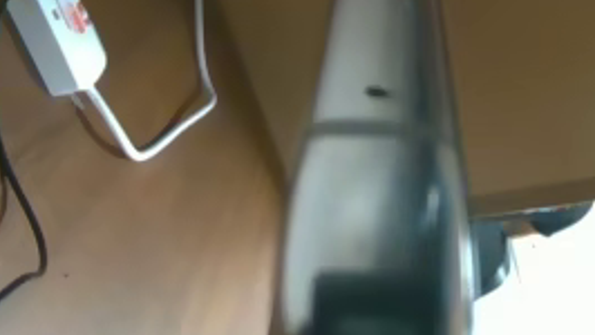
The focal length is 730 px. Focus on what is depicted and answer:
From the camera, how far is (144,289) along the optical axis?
0.641 meters

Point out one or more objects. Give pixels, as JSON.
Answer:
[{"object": "phone", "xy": [376, 186]}]

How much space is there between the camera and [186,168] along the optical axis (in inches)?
30.06

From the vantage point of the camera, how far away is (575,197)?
96.7cm

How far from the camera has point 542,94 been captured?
0.909 m

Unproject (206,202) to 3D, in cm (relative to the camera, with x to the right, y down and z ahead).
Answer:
(-9.2, 3.5, 78.9)

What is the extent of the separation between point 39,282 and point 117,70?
221 mm

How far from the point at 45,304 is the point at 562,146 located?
26.74 inches

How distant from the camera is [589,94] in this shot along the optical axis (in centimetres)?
89.3

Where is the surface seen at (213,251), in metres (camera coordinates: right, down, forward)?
(-0.084, 0.085, 0.785)

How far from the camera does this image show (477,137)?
965 millimetres

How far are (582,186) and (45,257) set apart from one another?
2.309ft

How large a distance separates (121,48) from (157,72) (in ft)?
0.210

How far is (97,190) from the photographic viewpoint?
1.975 ft

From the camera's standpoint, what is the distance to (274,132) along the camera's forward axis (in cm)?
103.9
